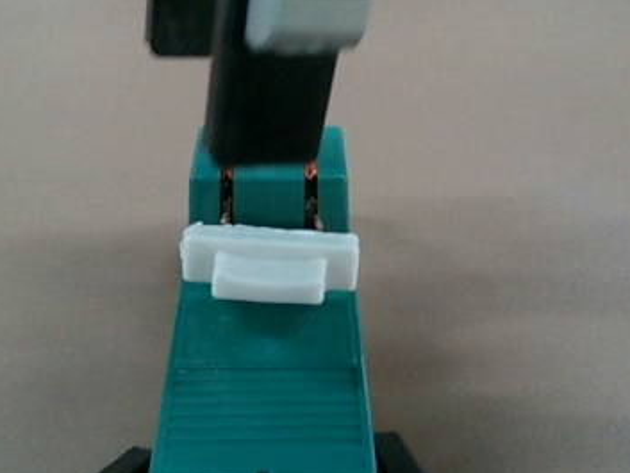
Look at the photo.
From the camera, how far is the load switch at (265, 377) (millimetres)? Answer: roughly 145 millimetres
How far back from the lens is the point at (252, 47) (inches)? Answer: roughly 4.7 inches
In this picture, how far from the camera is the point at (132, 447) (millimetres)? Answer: roughly 166 millimetres
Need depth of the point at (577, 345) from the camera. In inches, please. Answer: roughly 7.5 inches
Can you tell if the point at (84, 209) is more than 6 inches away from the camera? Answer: yes
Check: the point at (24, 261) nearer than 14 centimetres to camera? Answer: no
